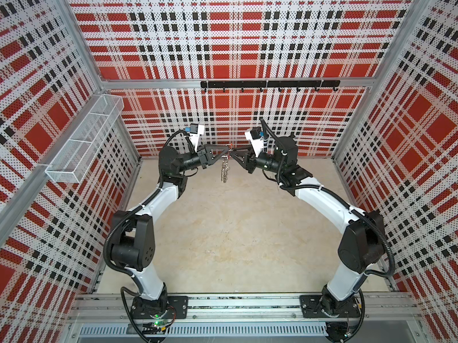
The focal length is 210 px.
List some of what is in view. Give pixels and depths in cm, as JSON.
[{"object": "white wire mesh basket", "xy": [110, 106], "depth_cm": 93.7}, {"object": "black hook rail", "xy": [243, 84], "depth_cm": 91.0}]
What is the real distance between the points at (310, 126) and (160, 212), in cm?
92.4
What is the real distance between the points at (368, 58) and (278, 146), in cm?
63.7
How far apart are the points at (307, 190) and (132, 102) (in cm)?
89.8
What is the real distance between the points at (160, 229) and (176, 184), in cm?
39.1
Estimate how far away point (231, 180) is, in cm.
111.1
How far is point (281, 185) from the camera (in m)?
0.63
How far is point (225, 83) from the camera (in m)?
0.91
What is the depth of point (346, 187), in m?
1.17
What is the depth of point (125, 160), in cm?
117.8
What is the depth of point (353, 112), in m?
1.05
